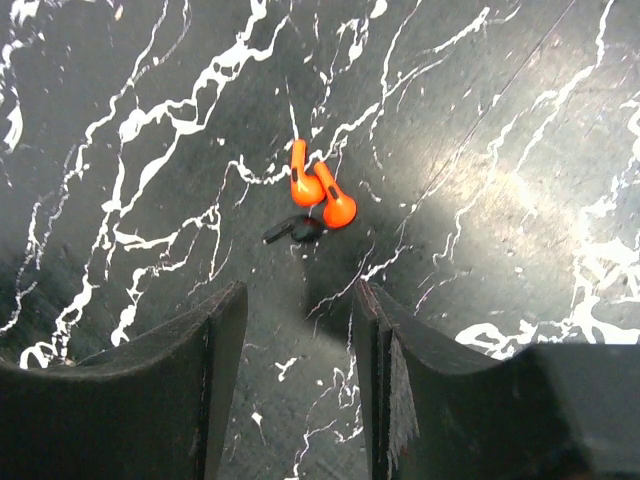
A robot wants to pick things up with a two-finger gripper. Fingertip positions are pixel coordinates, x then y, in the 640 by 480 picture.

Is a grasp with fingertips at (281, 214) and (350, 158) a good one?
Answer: Yes

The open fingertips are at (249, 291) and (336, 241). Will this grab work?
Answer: No

